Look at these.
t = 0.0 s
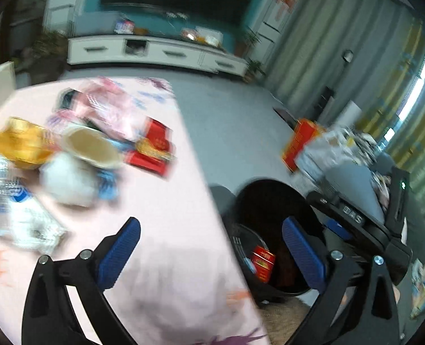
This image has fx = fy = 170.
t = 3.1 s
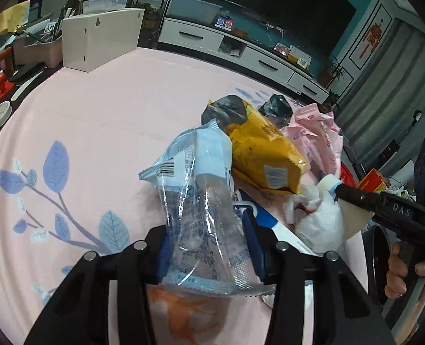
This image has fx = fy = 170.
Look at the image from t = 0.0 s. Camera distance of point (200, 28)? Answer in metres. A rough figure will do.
It's roughly 1.49 m from the lens.
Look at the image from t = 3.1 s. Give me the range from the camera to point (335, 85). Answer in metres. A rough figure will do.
That's 1.76 m.
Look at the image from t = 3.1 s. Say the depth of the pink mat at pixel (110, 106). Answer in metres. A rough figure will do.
The depth is 0.20 m.
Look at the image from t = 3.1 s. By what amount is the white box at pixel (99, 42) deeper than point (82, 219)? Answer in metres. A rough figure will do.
0.08 m farther.
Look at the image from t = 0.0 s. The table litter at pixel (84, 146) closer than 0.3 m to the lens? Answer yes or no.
yes
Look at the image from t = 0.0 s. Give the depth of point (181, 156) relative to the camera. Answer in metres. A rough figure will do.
Around 0.29 m.
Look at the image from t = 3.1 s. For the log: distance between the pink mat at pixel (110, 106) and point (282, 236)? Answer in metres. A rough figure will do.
It comes to 0.27 m.
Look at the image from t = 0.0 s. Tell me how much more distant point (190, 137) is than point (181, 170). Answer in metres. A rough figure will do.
Approximately 0.73 m.
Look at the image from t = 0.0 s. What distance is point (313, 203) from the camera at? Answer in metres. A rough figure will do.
It's about 0.18 m away.
